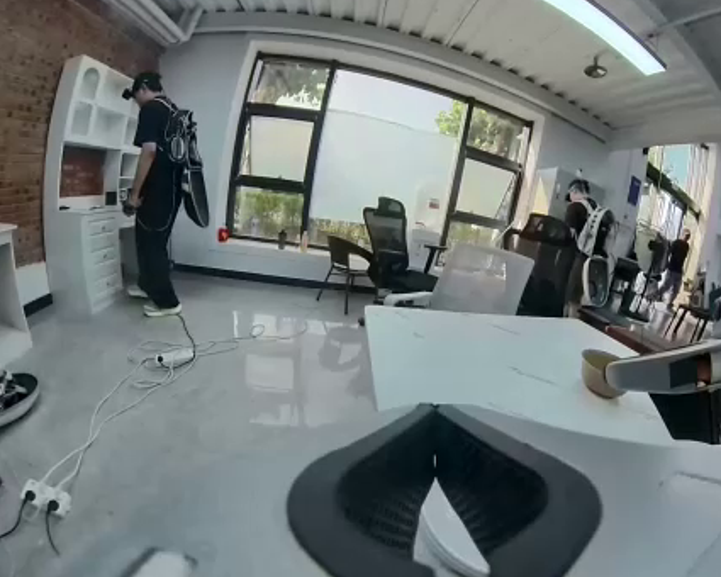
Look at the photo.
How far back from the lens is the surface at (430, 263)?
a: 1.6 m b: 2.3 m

b

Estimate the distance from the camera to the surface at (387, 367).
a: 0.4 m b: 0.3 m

a

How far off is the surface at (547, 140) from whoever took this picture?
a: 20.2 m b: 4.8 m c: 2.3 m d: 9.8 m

c

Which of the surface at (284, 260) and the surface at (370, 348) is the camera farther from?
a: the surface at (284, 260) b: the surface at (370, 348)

a

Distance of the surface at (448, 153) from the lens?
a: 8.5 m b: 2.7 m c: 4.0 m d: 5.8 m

b

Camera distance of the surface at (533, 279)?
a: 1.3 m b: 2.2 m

a

